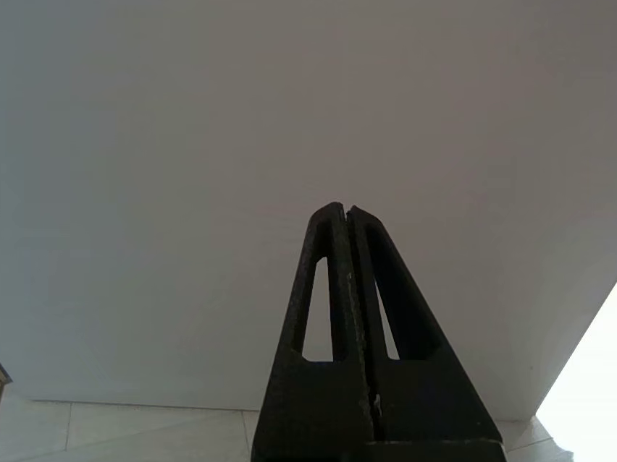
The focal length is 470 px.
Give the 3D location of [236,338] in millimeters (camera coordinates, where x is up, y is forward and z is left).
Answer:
(-166, 721, 111)

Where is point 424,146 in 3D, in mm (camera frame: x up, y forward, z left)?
(87, 492, -118)

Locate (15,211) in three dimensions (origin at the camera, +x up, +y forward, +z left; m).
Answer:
(0.024, 0.576, 0.360)

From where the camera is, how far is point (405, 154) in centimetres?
49.8

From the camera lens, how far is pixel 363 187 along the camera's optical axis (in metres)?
0.528

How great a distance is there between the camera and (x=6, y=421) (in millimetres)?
872

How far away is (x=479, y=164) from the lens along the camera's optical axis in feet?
1.642

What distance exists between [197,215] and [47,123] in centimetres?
18.5

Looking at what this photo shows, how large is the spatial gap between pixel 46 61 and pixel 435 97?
0.373 metres

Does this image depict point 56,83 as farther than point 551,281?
No

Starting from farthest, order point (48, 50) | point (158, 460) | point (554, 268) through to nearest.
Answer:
point (158, 460)
point (554, 268)
point (48, 50)

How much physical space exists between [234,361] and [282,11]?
0.539 m

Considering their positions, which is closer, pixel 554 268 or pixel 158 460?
pixel 554 268

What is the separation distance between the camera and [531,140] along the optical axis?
0.480m

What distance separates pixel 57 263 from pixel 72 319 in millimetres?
122

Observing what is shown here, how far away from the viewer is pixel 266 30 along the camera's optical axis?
0.423 meters

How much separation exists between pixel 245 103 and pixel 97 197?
22.4cm

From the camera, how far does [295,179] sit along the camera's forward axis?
0.527 m

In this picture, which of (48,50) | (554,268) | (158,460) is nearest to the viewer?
(48,50)

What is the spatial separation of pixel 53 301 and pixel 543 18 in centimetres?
70.0

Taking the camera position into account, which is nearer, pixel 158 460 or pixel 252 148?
pixel 252 148

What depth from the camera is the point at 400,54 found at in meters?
0.432

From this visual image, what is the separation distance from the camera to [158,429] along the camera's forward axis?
33.61 inches
